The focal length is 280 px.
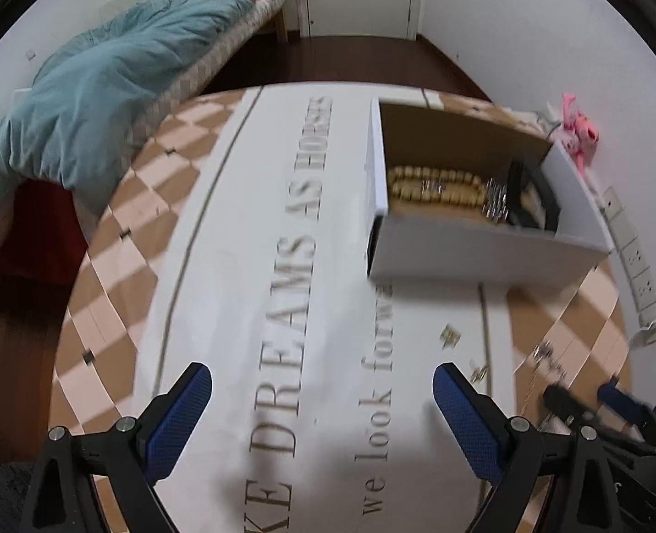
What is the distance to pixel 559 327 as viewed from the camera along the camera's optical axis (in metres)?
0.169

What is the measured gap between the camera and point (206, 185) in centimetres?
24.5

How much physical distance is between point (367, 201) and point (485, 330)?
0.136 metres

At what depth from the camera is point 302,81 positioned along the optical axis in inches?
48.37

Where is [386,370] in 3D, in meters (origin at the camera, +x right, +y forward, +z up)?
(0.037, 0.163, -0.064)

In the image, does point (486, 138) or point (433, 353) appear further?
point (486, 138)

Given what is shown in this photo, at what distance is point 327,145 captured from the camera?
26.6 centimetres

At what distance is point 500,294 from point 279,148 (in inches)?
9.50

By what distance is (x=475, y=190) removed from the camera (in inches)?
9.09

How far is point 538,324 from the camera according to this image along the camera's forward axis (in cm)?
17.2

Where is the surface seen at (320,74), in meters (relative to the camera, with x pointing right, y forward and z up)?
(-0.035, 1.273, 1.045)

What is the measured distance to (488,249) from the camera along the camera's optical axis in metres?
0.145

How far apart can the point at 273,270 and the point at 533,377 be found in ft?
0.687

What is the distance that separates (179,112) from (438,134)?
1.156ft

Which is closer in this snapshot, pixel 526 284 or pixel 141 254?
pixel 526 284

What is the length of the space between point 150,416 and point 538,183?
27.4 cm

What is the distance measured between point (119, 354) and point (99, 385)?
0.114 feet

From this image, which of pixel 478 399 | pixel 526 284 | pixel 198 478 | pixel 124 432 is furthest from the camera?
pixel 526 284

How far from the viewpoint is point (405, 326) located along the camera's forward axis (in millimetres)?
177

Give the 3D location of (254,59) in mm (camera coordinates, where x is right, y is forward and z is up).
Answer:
(-473, 1465, 1396)

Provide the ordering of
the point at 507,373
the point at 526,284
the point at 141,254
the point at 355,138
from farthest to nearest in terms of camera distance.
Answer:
the point at 355,138
the point at 141,254
the point at 526,284
the point at 507,373

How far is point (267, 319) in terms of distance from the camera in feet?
0.594

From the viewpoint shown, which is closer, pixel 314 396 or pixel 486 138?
pixel 314 396
